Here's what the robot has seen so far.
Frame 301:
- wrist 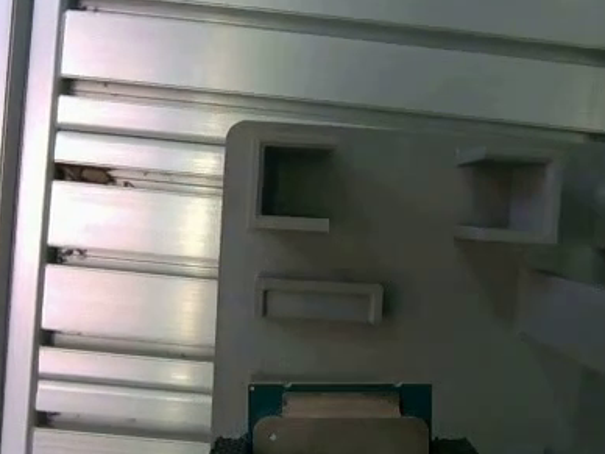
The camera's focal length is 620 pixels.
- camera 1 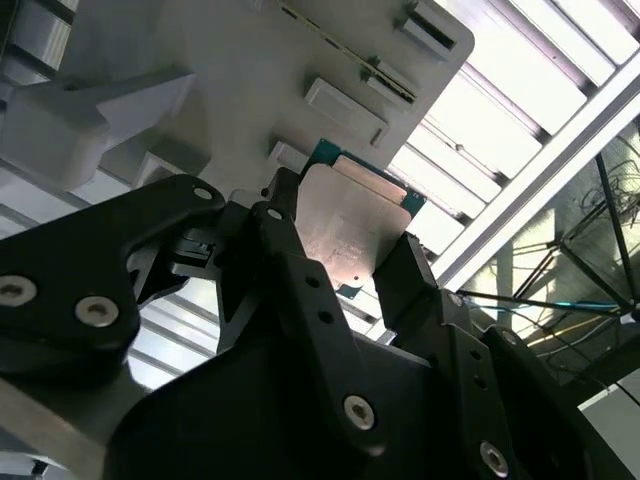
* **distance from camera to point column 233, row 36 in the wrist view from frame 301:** 0.287 m
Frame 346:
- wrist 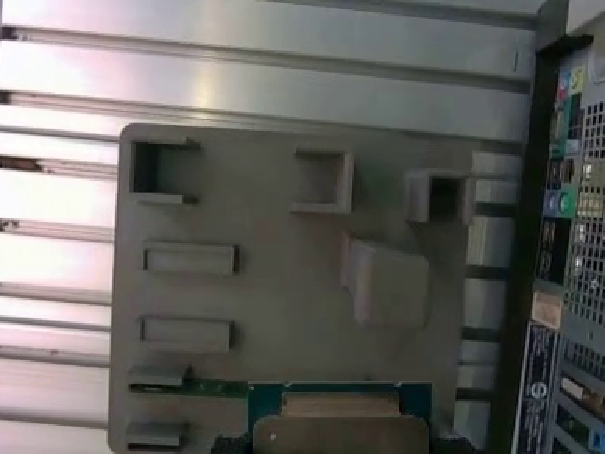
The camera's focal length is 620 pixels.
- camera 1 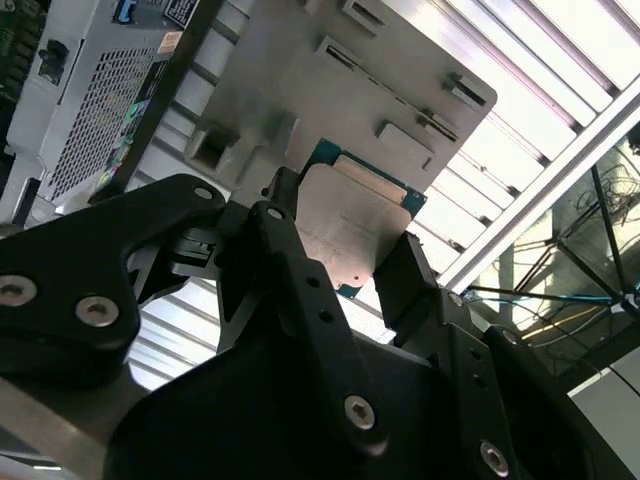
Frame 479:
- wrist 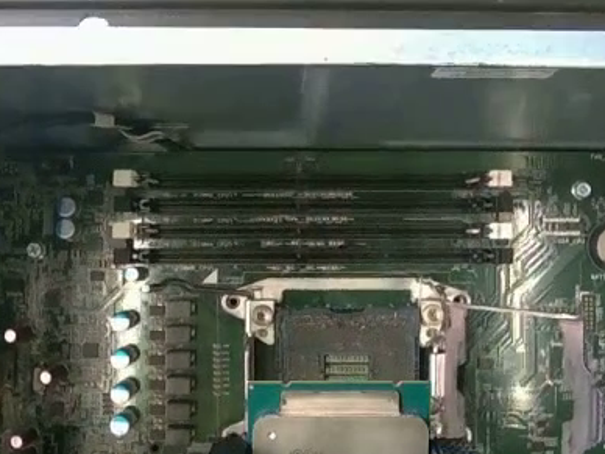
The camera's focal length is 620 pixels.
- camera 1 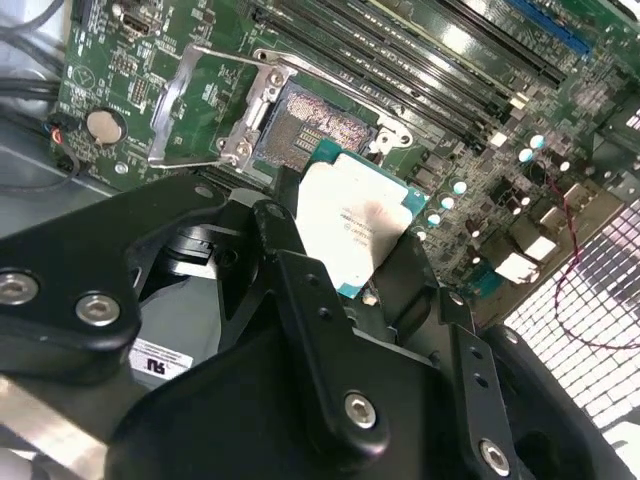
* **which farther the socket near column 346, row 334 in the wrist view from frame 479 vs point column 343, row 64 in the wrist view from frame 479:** the socket near column 346, row 334 in the wrist view from frame 479
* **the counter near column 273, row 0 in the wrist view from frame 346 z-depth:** 0.379 m
